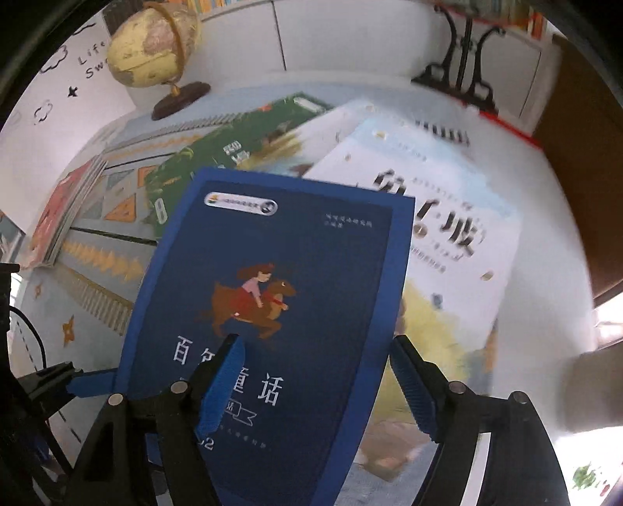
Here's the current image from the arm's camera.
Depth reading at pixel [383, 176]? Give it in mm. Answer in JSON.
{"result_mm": 161}
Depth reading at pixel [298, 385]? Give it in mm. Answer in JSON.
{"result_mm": 114}
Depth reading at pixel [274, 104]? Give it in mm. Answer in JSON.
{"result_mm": 237}
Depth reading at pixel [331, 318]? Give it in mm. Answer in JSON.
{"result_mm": 124}
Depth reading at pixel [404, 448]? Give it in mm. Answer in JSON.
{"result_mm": 98}
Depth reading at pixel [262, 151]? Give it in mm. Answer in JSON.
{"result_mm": 187}
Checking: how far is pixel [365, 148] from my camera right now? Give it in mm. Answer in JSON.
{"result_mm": 171}
